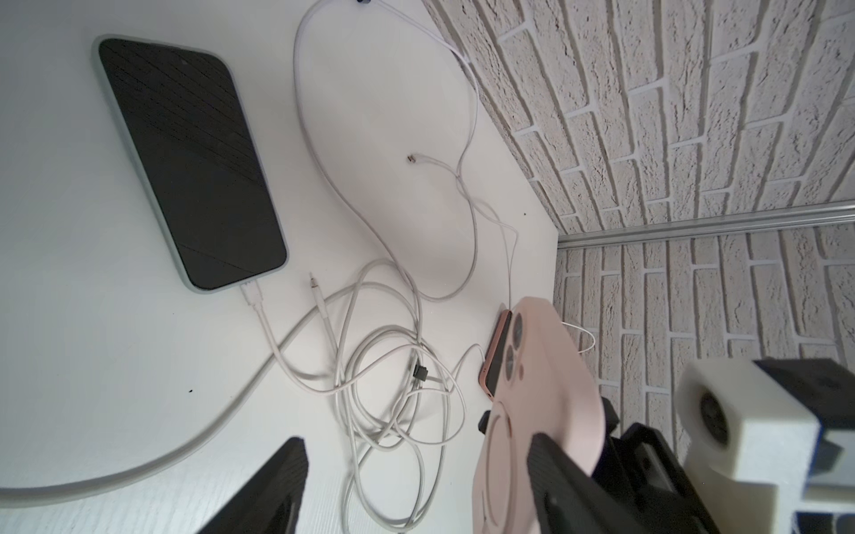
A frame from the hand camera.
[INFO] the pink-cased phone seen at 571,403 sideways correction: right by 47 mm
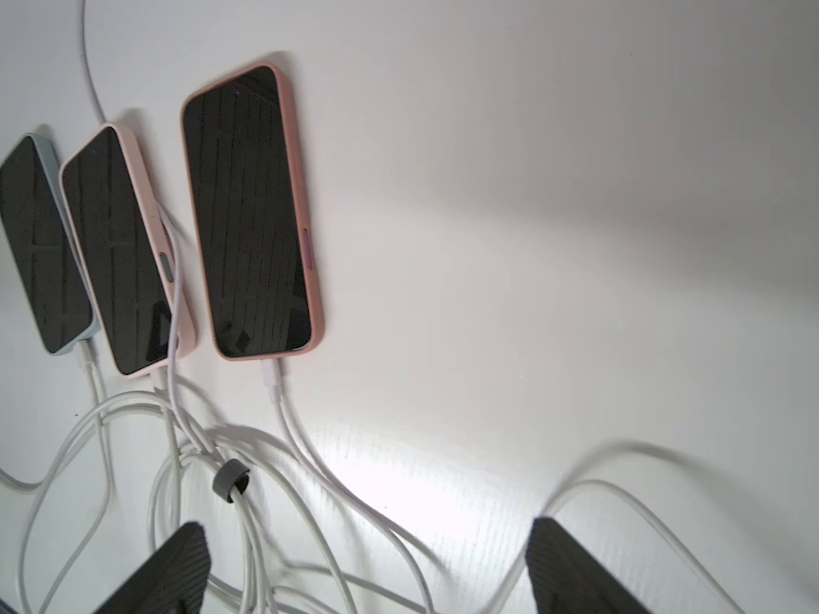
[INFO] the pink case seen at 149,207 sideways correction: left by 150 mm
